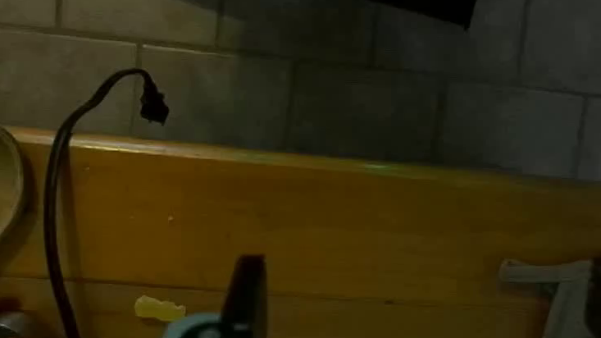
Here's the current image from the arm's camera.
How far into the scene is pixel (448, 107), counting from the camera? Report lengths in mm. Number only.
1193

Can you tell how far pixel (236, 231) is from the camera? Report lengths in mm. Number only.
361

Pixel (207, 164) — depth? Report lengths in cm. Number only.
35.7

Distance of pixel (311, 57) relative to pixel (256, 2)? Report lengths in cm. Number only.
14.6

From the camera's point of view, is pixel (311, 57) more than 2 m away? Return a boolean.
False

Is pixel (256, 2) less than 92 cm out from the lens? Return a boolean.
False

